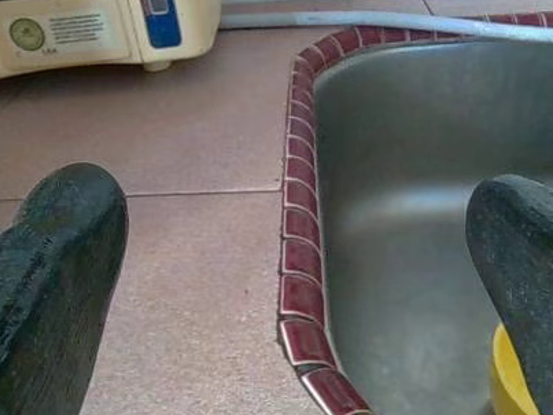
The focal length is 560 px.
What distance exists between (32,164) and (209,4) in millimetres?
145

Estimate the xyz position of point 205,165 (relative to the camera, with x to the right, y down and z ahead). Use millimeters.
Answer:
(-36, -21, 273)

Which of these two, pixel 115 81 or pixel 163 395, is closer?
pixel 163 395

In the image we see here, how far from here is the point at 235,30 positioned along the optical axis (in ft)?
1.341

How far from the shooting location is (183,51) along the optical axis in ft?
1.048

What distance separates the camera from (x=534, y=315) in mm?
84

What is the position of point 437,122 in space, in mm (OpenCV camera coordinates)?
(124, -65, 424)

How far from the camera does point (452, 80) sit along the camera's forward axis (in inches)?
15.86

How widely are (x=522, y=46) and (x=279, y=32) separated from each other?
0.571 ft

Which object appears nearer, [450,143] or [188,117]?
[188,117]

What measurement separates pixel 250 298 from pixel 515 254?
125 millimetres

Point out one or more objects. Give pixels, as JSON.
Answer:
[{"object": "yellow cup", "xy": [523, 400]}]

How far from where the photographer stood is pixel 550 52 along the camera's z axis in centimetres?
38.6

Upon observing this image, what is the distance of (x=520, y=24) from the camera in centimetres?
39.3

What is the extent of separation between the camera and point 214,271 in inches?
8.47

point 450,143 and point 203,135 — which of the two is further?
point 450,143

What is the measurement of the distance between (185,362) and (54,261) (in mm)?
120

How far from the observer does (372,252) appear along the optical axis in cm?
42.1
